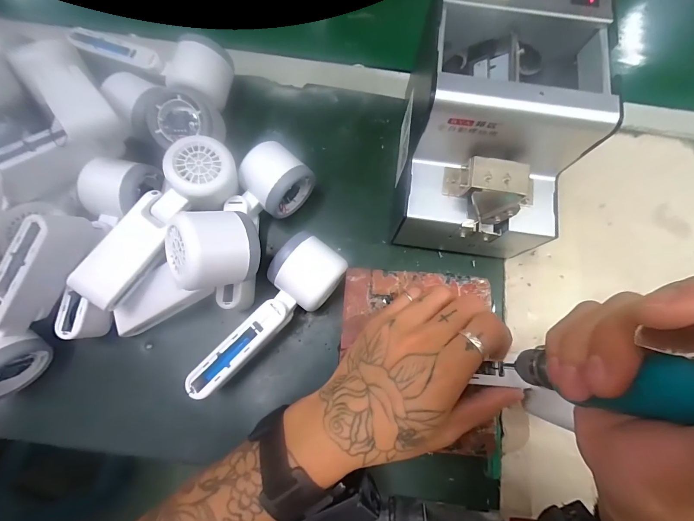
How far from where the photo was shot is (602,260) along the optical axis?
1.094 ft

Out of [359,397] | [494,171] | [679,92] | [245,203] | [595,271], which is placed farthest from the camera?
[679,92]

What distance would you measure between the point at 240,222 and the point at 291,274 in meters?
0.062

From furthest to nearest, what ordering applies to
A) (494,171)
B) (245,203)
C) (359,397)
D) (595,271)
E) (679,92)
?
(679,92) → (595,271) → (245,203) → (494,171) → (359,397)

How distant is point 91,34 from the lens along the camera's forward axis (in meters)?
0.327

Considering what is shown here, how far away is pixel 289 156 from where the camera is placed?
312mm

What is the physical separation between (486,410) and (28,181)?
1.310 feet

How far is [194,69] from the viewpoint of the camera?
1.055ft

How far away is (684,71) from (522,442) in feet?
4.637

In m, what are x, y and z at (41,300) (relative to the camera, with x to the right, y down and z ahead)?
(-0.255, 0.034, 0.269)

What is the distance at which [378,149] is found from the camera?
0.361 meters

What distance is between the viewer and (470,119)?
8.70 inches

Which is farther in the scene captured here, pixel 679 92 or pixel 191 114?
pixel 679 92

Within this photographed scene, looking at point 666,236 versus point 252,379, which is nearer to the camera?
point 252,379

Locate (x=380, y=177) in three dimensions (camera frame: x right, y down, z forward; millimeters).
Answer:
(37, -92, 353)

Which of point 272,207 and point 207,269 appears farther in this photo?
point 272,207

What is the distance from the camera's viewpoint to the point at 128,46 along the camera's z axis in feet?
1.061

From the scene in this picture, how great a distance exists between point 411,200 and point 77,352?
33.1cm

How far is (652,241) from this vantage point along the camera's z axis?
1.122 feet

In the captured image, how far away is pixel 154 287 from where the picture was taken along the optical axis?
0.942 feet

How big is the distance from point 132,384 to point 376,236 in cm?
27.9

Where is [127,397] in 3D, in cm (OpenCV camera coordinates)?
(-20.8, 12.9, 30.5)

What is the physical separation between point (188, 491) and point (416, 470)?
0.185 meters
